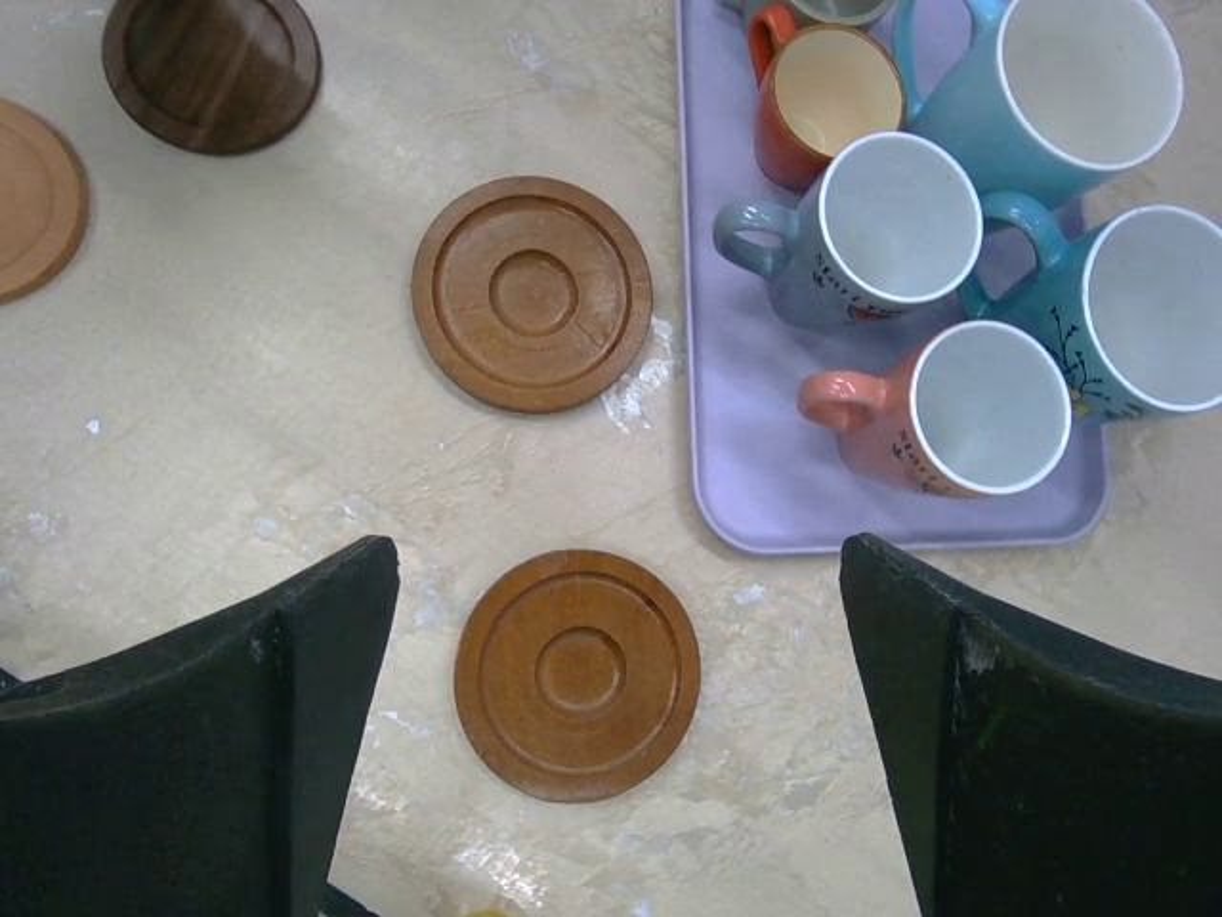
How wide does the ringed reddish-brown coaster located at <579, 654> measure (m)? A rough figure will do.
roughly 0.11 metres
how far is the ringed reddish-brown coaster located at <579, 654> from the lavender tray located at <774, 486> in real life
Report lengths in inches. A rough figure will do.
roughly 5 inches
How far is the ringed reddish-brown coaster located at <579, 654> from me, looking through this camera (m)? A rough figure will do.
roughly 0.33 metres
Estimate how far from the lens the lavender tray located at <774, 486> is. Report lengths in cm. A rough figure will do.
roughly 36 centimetres
